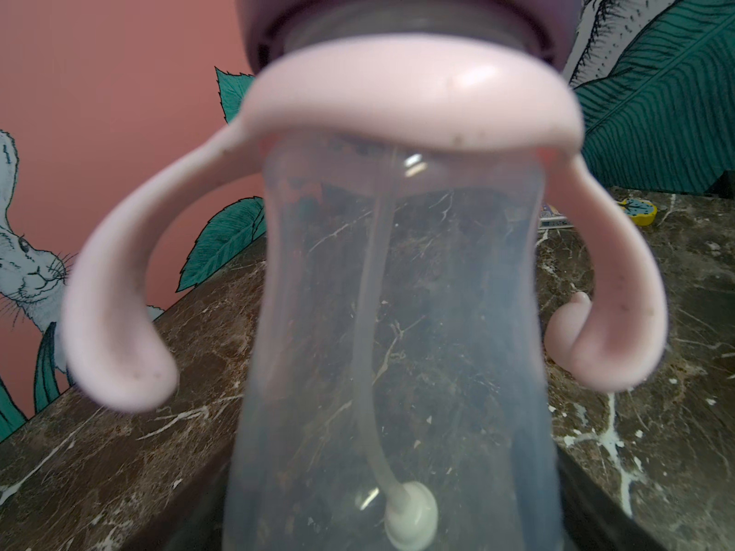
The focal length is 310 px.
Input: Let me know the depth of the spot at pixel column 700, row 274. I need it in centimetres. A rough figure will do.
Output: 35 cm.
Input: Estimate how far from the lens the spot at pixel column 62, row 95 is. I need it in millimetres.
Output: It's roughly 407 mm from the lens.
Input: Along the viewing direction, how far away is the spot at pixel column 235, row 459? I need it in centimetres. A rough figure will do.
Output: It's roughly 7 cm from the lens.
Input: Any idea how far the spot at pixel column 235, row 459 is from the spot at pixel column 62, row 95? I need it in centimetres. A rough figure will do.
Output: About 56 cm.
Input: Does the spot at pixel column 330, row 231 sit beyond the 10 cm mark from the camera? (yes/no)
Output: no
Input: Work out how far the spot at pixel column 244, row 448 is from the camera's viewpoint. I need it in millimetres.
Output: Looks like 63 mm.
